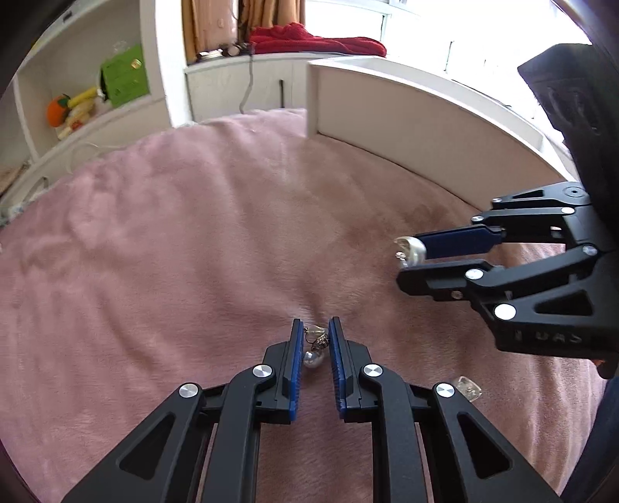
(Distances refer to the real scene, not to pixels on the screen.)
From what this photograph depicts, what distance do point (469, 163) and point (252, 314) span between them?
232mm

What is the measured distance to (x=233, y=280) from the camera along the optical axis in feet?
0.484

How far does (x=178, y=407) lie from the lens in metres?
0.056

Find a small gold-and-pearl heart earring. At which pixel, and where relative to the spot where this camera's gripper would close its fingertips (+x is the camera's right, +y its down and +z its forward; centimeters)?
[315,350], offset (0.3, 1.0, -0.8)

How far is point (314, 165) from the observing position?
0.735 feet

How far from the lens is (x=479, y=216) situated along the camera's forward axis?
11.9 centimetres

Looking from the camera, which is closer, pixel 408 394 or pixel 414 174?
pixel 408 394

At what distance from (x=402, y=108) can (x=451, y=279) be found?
0.585 feet

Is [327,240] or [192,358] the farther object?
[327,240]

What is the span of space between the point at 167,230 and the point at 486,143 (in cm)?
28.9

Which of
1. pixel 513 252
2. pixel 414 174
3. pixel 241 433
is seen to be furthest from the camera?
pixel 414 174

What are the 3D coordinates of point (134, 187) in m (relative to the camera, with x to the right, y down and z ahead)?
(-0.205, -0.092, 0.207)

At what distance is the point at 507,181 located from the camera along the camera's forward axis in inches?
6.22

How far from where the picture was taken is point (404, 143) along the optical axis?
212mm

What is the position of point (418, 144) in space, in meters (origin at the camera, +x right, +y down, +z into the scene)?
(0.109, -0.125, 0.202)

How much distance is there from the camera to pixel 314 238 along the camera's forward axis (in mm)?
170

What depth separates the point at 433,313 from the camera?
0.460 feet

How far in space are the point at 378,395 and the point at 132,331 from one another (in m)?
0.151
